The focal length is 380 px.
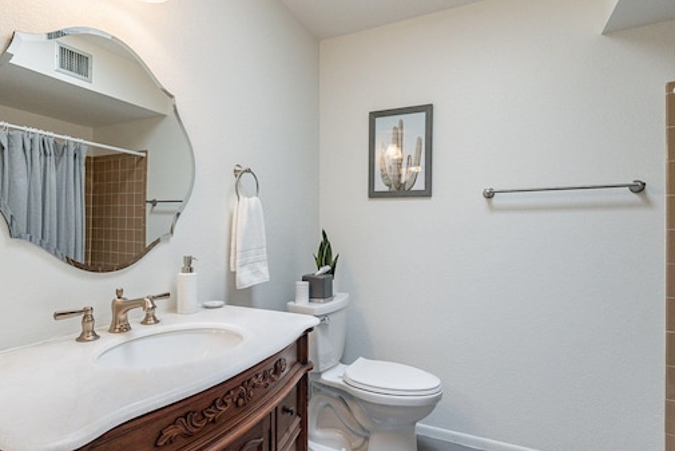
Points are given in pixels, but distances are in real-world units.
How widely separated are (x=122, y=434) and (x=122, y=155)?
2.80 feet

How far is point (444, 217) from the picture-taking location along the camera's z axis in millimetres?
2200

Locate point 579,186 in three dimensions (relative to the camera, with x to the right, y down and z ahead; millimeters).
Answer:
(1150, -184, 1958)

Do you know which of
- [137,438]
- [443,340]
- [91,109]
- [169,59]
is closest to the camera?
[137,438]

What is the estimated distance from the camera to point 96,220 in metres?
1.08

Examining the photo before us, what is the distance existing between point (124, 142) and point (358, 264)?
1.55m

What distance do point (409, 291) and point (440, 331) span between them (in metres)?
0.27

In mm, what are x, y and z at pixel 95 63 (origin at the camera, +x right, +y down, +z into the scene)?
(-724, -482, 1083)

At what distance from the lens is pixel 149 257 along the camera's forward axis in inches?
49.0

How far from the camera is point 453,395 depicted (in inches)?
85.2

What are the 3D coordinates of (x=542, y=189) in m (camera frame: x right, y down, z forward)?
(1.01, -0.18, 2.01)

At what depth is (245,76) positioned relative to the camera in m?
1.75

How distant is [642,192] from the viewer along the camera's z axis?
6.18 ft

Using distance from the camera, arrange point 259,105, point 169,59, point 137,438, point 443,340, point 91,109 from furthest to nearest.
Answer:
point 443,340, point 259,105, point 169,59, point 91,109, point 137,438

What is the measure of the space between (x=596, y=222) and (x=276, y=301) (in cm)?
162

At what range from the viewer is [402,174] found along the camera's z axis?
2.29 meters

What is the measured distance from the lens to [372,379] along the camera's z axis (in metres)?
1.79

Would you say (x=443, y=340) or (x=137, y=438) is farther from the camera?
(x=443, y=340)

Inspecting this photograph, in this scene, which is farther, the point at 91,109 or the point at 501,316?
the point at 501,316

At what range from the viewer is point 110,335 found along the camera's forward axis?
3.31ft

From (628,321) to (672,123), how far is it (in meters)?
0.90

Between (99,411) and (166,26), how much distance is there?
1.28 meters
